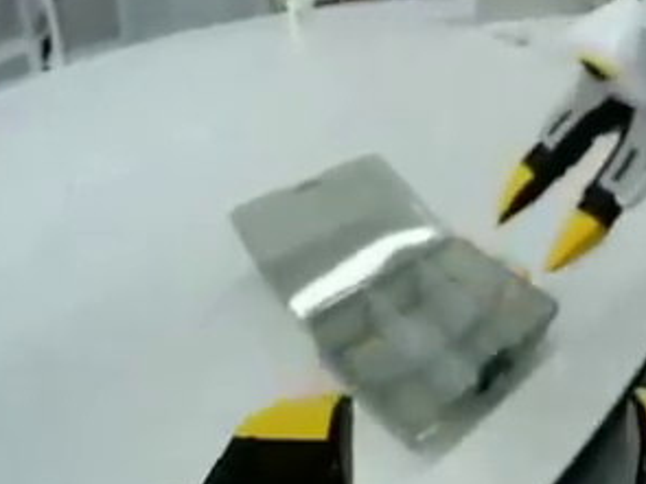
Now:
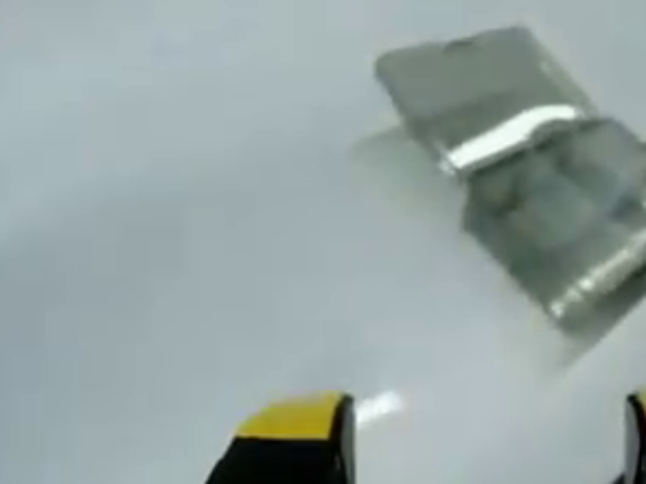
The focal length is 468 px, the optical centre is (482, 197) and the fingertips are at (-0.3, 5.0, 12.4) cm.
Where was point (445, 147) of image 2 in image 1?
[294, 290]
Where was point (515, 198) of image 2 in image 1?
[367, 329]
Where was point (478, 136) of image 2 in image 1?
[326, 275]
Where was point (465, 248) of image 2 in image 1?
[323, 380]
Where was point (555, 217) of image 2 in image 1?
[404, 344]
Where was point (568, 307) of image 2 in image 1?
[415, 428]
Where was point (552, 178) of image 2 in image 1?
[402, 306]
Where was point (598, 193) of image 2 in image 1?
[446, 316]
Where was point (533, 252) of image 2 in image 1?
[375, 383]
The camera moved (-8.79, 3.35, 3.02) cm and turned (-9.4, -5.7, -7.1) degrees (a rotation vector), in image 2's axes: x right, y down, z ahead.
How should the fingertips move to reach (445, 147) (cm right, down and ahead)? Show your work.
Match in image 1: (294, 290)
Lens distortion: too large to triangulate
Depth by eye ≈ 31.7 cm
Right of the camera = (x - centre x) × depth / focal length = (445 - 482) × 31.7 / 468 = -2.5 cm
Down from the camera = (y - centre y) × depth / focal length = (147 - 197) × 31.7 / 468 = -3.4 cm
From the fingertips = (right, down, depth) - fingertips = (-2.5, -3.4, 31.7) - (-0.3, 5.0, 12.4) = (-2.2, -8.4, 19.3) cm
Between the fingers? no
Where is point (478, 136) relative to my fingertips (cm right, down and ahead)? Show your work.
Match in image 1: (326, 275)
Lens distortion: too large to triangulate
Depth by eye ≈ 33.2 cm
Right of the camera = (x - centre x) × depth / focal length = (478 - 482) × 33.2 / 468 = -0.3 cm
Down from the camera = (y - centre y) × depth / focal length = (136 - 197) × 33.2 / 468 = -4.3 cm
From the fingertips = (right, down, depth) - fingertips = (-0.3, -4.3, 33.2) - (-0.3, 5.0, 12.4) = (0.0, -9.3, 20.8) cm
Between the fingers? no
